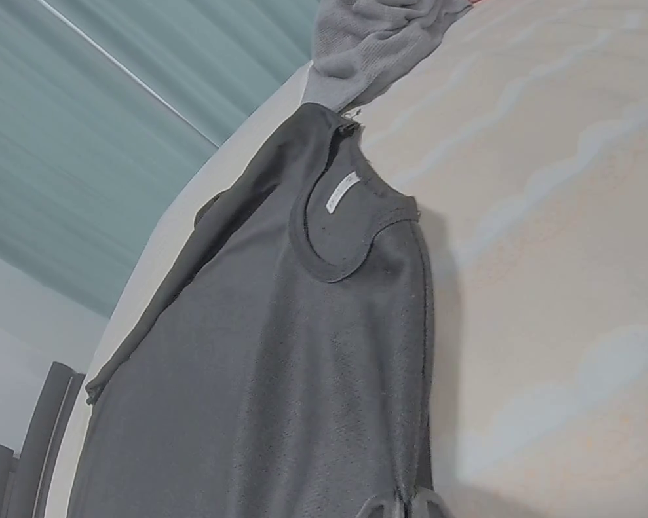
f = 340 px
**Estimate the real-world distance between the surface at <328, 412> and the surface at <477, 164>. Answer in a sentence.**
I'd say 5.4 inches.

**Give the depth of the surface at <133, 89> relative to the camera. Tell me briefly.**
Around 58.5 inches.

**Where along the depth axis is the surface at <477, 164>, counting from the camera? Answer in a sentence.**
The surface at <477, 164> sits about 6.3 inches away.

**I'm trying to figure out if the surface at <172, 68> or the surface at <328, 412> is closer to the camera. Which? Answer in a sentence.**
The surface at <328, 412> is closest.

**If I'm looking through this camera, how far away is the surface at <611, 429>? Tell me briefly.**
About 2.3 inches.

